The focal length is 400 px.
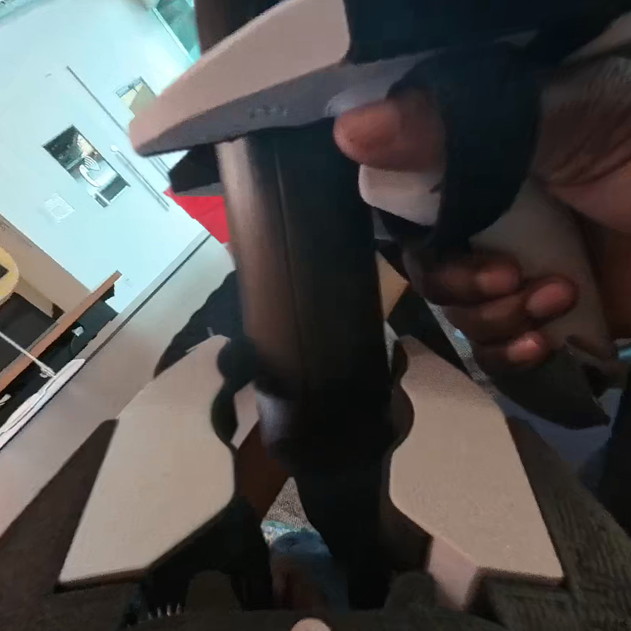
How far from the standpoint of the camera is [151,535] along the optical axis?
0.062 meters

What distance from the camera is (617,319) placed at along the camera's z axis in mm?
118

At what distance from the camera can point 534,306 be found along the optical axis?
11.6cm

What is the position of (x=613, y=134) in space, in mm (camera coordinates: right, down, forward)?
(65, -38, 94)

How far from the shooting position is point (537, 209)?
0.372 ft

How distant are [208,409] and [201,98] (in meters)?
0.068

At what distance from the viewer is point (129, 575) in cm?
5.6

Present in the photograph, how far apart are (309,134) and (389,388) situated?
0.070 metres

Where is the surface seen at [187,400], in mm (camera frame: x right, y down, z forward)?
(-31, 22, 95)

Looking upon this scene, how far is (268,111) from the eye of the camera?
96mm

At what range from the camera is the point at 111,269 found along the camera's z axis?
4.726 meters

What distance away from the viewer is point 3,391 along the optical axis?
1.638m

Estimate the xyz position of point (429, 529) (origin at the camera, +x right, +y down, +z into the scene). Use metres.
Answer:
(0.019, 0.036, 0.062)

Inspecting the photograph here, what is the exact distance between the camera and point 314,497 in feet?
0.382
